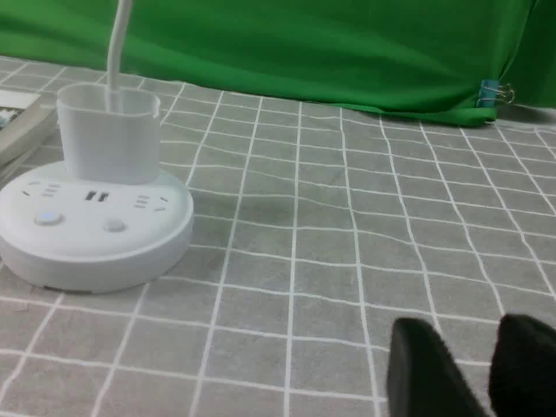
The surface at (495, 44) or the cloth near (411, 203): which one is nearer the camera? Answer in a sentence.
Between the surface at (495, 44) and the cloth near (411, 203), the one closer to the camera is the cloth near (411, 203).
hey which is further back, the surface at (381, 263) or the surface at (118, 347)
Answer in a sentence.
When the surface at (381, 263) and the surface at (118, 347) are compared by camera distance, the farther is the surface at (381, 263).
